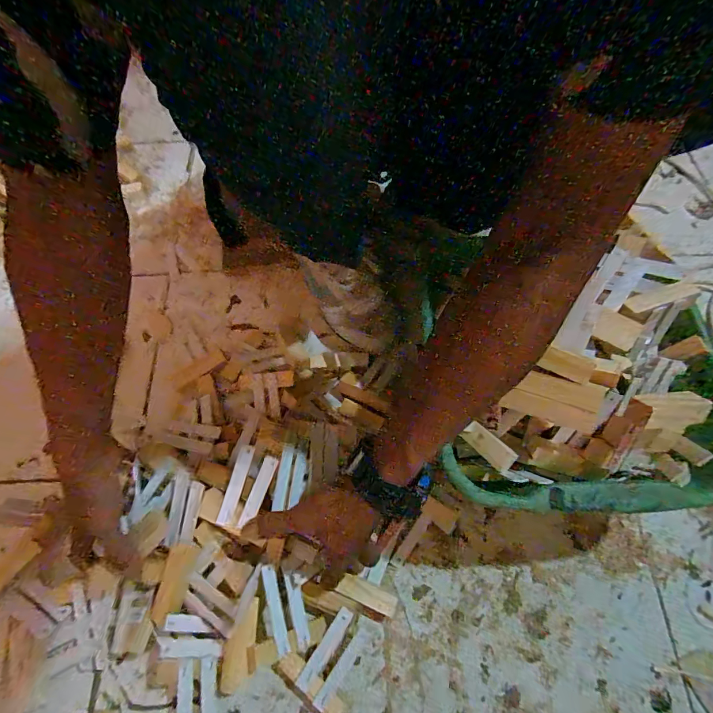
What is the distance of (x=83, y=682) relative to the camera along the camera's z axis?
387 millimetres

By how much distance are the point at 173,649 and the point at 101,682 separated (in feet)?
0.314

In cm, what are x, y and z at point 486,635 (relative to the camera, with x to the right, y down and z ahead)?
(13.8, 29.6, 40.3)

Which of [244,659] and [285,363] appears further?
[285,363]

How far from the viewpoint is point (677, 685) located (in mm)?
381

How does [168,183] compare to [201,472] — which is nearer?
[201,472]

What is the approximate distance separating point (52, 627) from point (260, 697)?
228 mm

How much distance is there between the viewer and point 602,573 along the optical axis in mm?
425

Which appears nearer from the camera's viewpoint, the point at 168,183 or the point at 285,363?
the point at 285,363

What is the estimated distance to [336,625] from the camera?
0.390 meters

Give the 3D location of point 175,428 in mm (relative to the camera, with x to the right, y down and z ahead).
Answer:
(-218, 87, 460)

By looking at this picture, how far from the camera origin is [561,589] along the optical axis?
420 millimetres

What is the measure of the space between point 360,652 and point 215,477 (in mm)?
236

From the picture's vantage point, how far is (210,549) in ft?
1.248

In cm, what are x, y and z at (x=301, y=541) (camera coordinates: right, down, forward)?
(-6.0, 20.0, 41.1)

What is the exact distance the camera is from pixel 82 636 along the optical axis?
388 millimetres

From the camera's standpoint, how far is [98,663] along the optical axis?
38.2 cm

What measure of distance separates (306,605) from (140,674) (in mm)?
184

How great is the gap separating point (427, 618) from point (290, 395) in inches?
11.49

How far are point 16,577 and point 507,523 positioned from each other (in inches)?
21.29

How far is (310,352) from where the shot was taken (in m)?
0.506

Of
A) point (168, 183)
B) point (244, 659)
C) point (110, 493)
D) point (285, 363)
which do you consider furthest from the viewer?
point (168, 183)

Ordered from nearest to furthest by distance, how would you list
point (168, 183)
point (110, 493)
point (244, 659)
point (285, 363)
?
point (244, 659) < point (110, 493) < point (285, 363) < point (168, 183)
